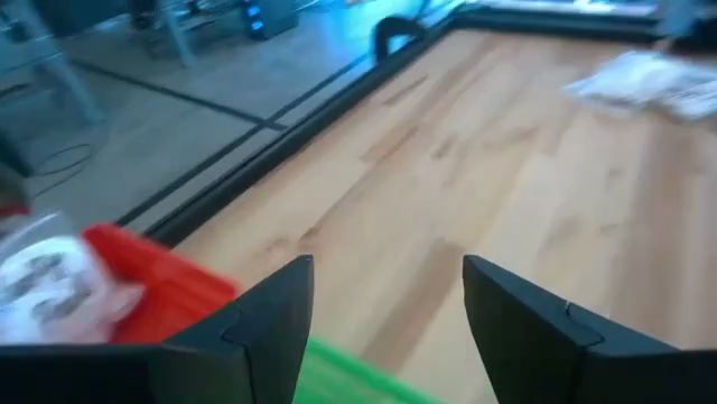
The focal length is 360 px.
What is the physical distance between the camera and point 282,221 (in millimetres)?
334

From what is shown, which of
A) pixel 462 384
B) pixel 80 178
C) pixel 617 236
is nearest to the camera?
pixel 462 384

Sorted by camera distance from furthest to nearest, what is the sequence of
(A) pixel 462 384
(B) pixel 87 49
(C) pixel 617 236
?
1. (B) pixel 87 49
2. (C) pixel 617 236
3. (A) pixel 462 384

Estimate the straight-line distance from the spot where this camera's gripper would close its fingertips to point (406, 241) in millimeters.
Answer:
193

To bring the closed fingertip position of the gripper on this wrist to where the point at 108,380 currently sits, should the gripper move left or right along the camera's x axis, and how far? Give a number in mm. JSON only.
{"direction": "left", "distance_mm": 35}

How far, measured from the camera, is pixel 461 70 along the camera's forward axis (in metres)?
0.525

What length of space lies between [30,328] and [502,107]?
470 mm

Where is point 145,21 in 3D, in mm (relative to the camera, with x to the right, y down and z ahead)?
(-1981, -1683, 3294)

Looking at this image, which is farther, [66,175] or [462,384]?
[66,175]

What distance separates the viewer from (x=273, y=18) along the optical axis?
3417 mm

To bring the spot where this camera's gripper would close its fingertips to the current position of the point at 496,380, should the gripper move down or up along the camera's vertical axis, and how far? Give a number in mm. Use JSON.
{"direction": "down", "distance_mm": 22}

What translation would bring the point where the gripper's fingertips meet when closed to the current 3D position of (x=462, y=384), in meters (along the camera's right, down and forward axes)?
(0.050, 0.087, 0.104)

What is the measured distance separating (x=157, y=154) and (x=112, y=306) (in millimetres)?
2176

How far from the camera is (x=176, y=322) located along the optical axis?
0.857ft

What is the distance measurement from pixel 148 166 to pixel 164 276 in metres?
2.111

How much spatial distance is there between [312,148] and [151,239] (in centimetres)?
18.9

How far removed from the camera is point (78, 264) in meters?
0.239

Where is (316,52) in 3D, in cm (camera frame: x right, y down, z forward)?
(-37.3, -128.8, 304.4)

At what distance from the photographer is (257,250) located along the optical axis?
1.020 ft

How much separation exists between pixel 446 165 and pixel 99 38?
5.050 meters

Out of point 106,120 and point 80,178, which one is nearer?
point 80,178

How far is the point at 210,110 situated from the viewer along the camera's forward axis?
2.489m

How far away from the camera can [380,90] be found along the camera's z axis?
0.506 meters

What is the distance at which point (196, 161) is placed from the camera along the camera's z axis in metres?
2.030

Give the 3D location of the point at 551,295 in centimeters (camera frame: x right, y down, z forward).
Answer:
(4.2, 2.0, 7.9)

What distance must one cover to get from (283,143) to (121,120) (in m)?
2.712

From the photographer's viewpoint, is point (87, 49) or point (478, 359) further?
point (87, 49)
